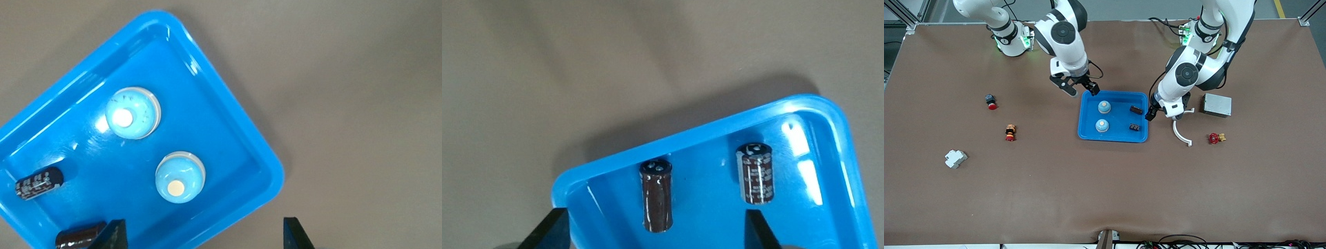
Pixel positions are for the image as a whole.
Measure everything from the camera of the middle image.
Work out how far the capacitors at x=656, y=195 is from the camera's viewpoint. Answer in centimeters.
Answer: The capacitors at x=656, y=195 sits about 26.2 cm away.
Tell me the sideways distance I'd have to cover to line up with the capacitors at x=656, y=195. Answer in centimeters.
Answer: Estimate: 0.7 cm left.
